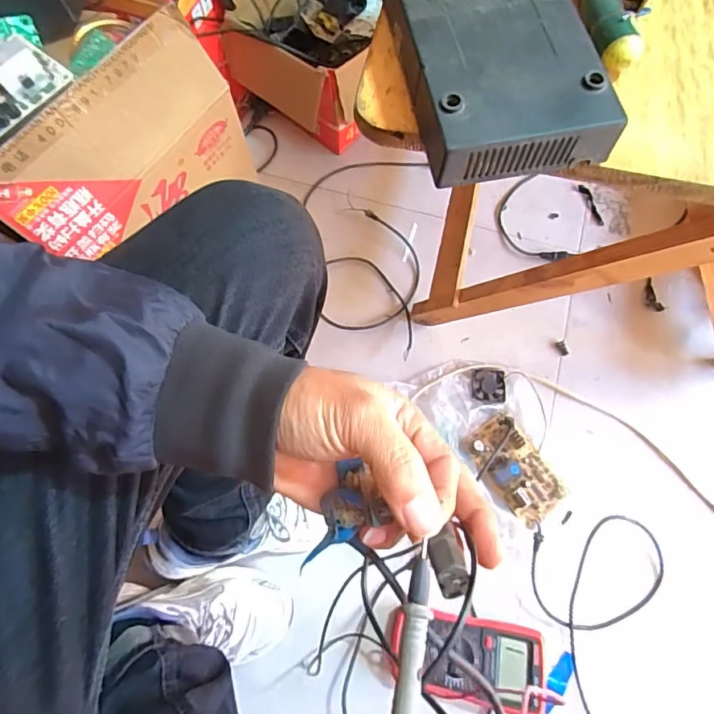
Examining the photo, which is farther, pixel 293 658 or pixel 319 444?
pixel 293 658

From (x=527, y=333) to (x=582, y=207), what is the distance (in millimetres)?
270

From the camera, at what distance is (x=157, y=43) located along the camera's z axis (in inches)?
21.15

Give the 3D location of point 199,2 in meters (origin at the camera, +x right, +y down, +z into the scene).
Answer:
(-0.245, -0.550, 0.721)

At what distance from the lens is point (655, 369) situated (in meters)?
0.808

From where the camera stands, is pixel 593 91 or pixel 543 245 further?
pixel 543 245

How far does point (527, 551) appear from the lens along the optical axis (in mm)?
714

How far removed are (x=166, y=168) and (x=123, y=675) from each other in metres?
0.546

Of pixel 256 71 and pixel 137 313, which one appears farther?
pixel 256 71

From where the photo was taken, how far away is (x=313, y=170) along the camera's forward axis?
92.6 cm

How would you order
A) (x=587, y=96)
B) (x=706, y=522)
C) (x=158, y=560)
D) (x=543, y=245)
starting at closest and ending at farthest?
(x=587, y=96) < (x=158, y=560) < (x=706, y=522) < (x=543, y=245)

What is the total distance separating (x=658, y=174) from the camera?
0.898ft

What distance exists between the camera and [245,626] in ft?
2.205

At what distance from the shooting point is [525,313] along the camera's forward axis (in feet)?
2.705

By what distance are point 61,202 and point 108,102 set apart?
0.123 metres

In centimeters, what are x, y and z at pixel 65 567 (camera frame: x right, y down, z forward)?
(-17.5, 12.3, 31.7)

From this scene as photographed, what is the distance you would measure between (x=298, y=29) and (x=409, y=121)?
0.716 m

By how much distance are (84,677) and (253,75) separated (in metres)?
0.810

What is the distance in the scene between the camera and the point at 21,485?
0.319 metres

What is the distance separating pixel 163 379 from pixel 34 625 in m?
0.169

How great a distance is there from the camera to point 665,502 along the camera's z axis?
752mm

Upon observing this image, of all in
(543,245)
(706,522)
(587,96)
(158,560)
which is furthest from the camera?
(543,245)

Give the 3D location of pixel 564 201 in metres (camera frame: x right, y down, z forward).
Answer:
(0.375, -0.286, 0.884)
